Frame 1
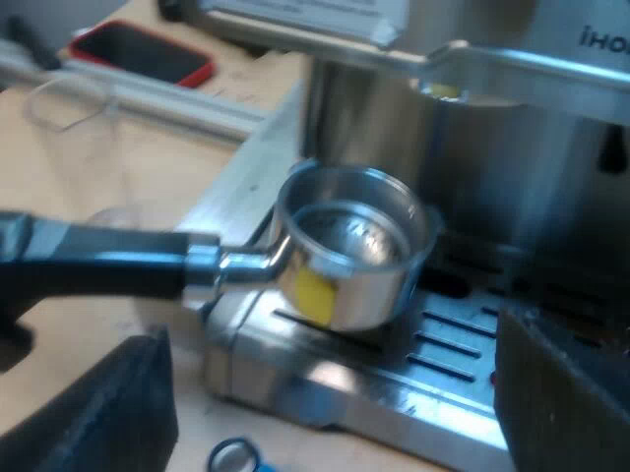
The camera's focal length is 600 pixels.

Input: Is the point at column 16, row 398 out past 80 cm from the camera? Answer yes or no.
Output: No
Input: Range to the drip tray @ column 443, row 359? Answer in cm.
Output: Roughly 32.2 cm from the viewpoint.
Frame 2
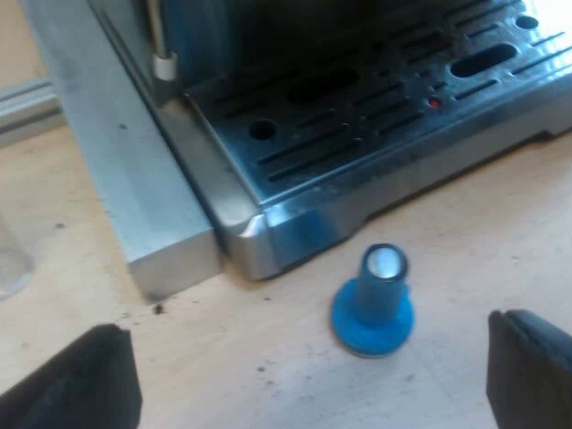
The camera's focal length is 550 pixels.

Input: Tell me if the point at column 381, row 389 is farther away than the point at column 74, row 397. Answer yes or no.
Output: Yes
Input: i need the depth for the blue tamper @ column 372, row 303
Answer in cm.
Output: About 29.7 cm.
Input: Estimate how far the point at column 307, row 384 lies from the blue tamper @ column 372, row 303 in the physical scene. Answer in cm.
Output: About 6.4 cm, straight-line.
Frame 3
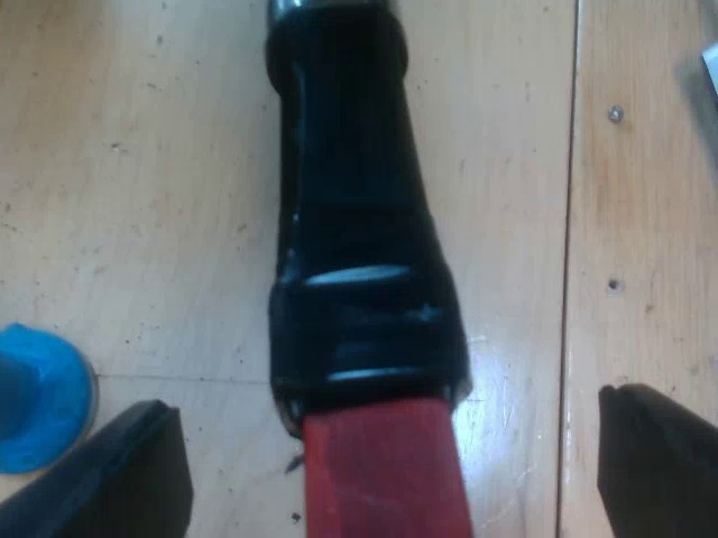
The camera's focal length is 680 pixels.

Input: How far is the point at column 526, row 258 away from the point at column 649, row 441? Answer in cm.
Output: 16.8 cm or so.
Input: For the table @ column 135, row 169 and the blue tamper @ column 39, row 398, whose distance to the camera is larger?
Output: The table is further away.
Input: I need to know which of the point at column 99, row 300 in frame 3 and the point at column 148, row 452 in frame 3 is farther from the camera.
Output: The point at column 99, row 300 in frame 3 is deeper.
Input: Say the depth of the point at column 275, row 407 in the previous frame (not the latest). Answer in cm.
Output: 30.8 cm or so.
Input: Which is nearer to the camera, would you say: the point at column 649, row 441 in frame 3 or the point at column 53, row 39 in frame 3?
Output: Should be the point at column 649, row 441 in frame 3.
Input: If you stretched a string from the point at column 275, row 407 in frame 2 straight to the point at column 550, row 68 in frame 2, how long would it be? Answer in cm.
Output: It comes to 29.1 cm.
